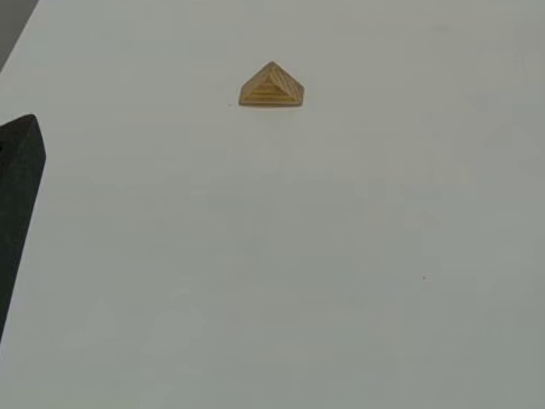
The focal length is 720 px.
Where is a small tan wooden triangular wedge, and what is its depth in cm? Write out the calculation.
Location: (269, 91)
Opposite edges: (244, 84), (300, 84)
Apparent span = 300 - 244 = 56 px
Actual span ≈ 4.2 cm
Depth = focal length × actual span / apparent span = 720 × 4.2 / 56 = 54.0 cm
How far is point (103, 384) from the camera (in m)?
0.366
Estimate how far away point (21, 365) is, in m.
0.376
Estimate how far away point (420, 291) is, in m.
0.404
